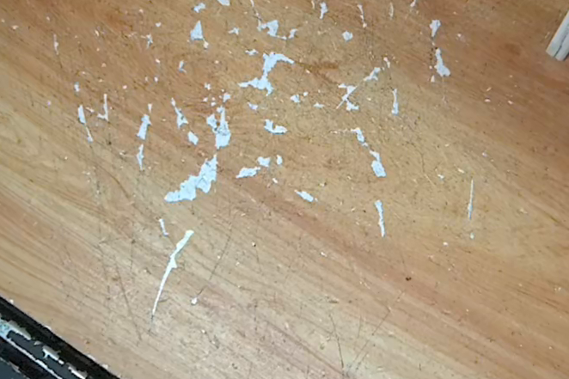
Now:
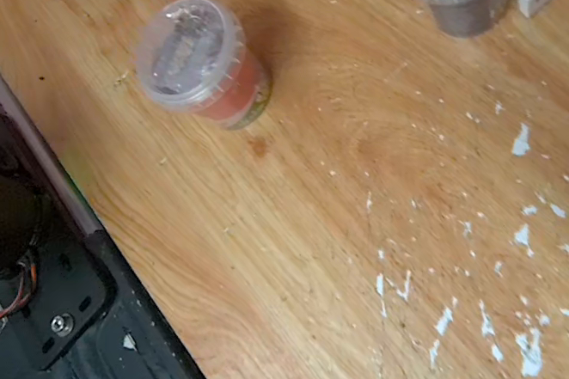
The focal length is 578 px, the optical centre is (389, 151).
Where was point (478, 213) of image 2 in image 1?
[156, 24]
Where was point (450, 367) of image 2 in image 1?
[156, 163]
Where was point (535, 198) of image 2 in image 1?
out of view
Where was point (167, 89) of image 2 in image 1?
out of view
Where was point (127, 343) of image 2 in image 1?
out of view
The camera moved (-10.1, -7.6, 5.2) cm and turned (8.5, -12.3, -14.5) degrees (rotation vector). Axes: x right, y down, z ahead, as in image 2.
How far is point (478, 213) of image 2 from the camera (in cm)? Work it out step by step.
Match in image 1: (156, 24)
Lens distortion: small, but non-square pixels can throw off triangulation
Estimated depth ≈ 33.7 cm
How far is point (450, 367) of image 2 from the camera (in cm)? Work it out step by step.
Match in image 1: (156, 163)
Lens distortion: small, but non-square pixels can throw off triangulation
Estimated depth ≈ 31.6 cm
